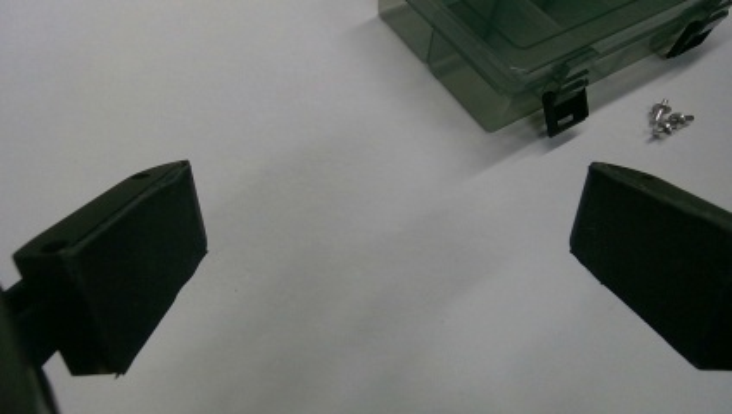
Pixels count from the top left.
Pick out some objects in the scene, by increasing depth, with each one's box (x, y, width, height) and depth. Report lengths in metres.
1. green transparent plastic box: [378, 0, 352, 131]; 0.178 m
2. silver metal screw: [653, 121, 22, 17]; 0.215 m
3. silver metal screw: [666, 112, 30, 17]; 0.217 m
4. silver metal screw: [651, 98, 21, 28]; 0.220 m

